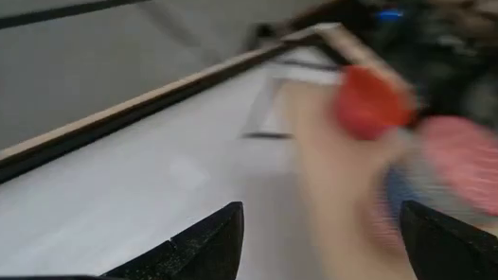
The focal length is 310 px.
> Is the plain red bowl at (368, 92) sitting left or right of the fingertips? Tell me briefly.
With the gripper as reference, the plain red bowl at (368, 92) sits to the right.
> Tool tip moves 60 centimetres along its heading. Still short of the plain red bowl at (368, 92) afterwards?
no
